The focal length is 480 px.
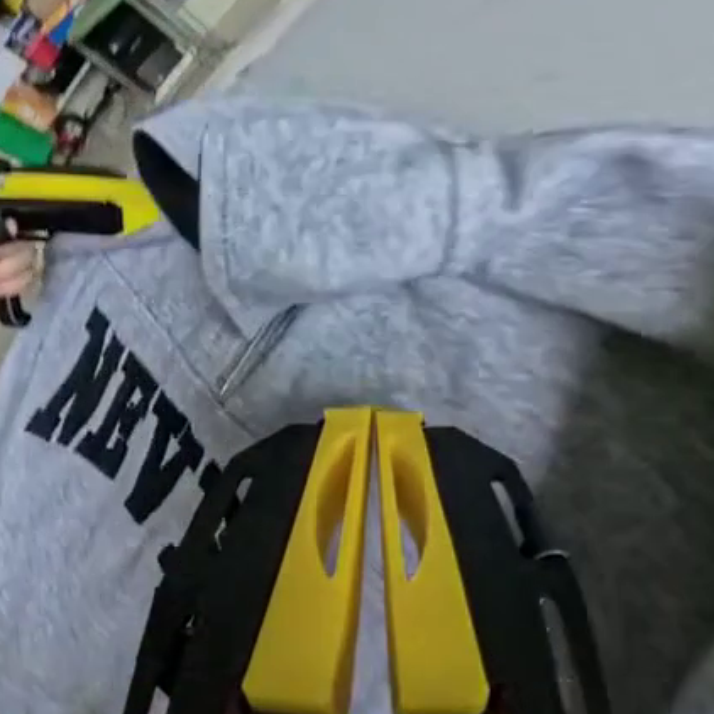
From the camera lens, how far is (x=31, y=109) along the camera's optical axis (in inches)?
74.40

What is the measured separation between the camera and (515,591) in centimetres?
6.8

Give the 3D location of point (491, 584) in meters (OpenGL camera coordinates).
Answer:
(0.022, -0.036, -0.070)

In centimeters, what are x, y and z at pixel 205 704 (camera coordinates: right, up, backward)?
(-2.2, -4.7, -5.3)

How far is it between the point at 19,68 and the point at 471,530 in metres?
2.74

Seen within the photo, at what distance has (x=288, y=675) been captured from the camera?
0.06 metres

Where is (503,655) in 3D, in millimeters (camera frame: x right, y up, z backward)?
(21, -43, -58)

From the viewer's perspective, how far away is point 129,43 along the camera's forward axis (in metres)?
1.71

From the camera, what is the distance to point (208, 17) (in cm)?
190.4

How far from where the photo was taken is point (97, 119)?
2.35 m

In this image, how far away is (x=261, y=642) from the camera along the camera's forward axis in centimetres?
6.2

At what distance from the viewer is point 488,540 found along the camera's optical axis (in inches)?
3.07

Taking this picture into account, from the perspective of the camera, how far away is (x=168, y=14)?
69.91 inches
